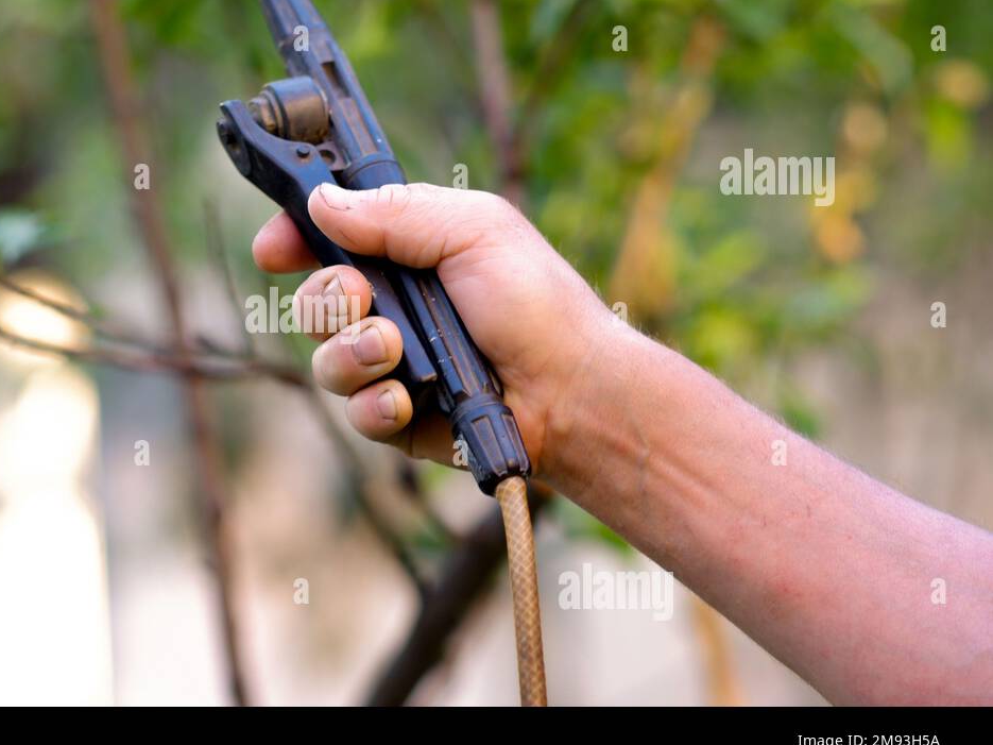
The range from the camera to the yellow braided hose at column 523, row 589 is 59.1 centimetres.
